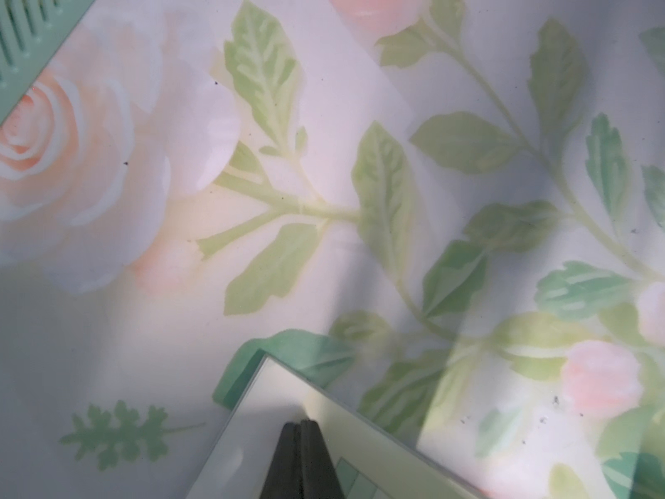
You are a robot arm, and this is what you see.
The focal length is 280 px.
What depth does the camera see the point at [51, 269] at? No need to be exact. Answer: Around 9 centimetres.
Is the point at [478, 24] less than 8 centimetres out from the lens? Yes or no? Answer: no
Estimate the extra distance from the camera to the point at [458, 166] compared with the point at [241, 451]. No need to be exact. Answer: Estimated 3 centimetres.
